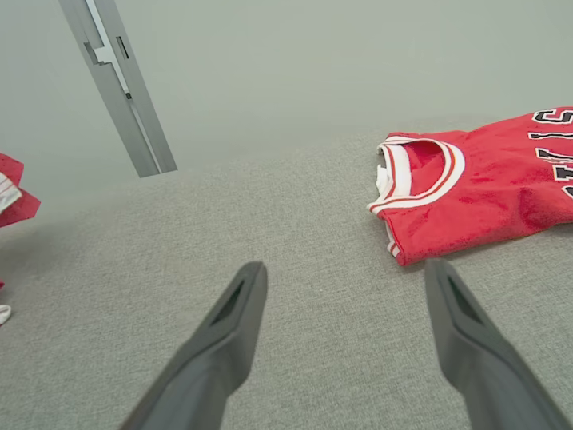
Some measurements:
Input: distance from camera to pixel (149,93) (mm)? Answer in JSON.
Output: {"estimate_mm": 756}
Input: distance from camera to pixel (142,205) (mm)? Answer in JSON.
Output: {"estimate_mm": 412}
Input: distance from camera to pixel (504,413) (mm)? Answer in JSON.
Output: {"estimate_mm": 60}
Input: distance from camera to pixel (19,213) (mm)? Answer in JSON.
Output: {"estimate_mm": 321}
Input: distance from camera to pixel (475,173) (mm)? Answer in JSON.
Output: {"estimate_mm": 302}
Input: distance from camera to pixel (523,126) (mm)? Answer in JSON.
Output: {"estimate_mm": 347}
